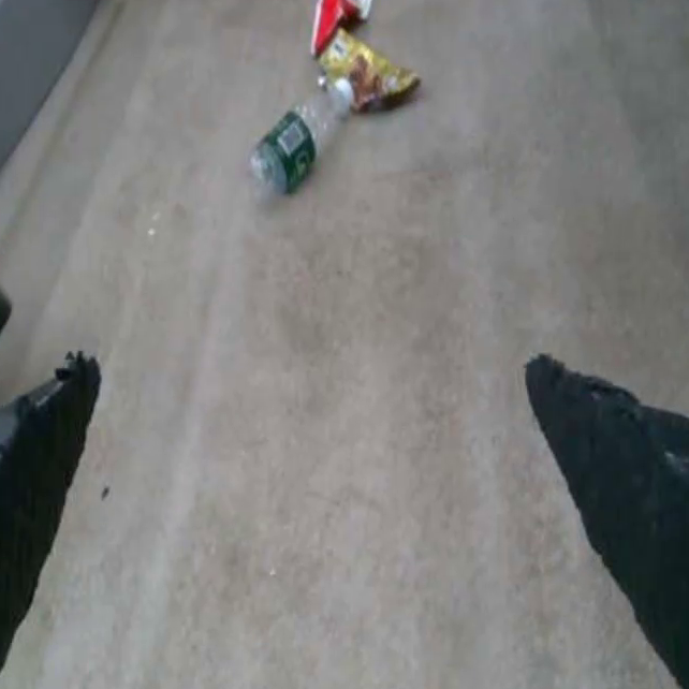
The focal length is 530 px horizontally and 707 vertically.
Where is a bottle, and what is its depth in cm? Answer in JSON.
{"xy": [281, 160], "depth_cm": 66.9}
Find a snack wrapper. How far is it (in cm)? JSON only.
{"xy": [382, 83], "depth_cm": 72.9}
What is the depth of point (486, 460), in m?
0.438
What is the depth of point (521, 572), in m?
0.388
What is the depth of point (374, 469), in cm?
47.2
